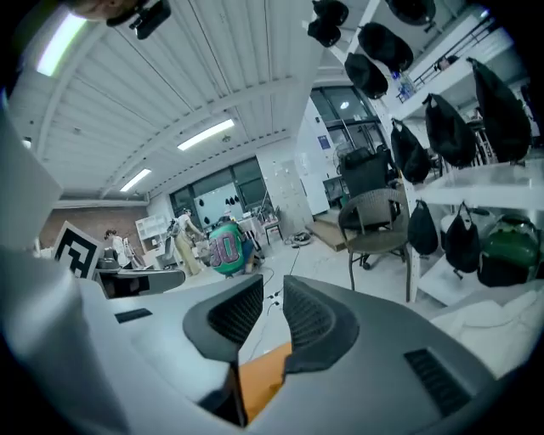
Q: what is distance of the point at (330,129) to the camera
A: 3.81 m
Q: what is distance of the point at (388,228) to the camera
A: 0.81 m
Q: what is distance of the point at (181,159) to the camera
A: 2.95 m
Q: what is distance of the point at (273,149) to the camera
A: 3.58 m
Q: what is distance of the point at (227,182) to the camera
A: 4.08 m
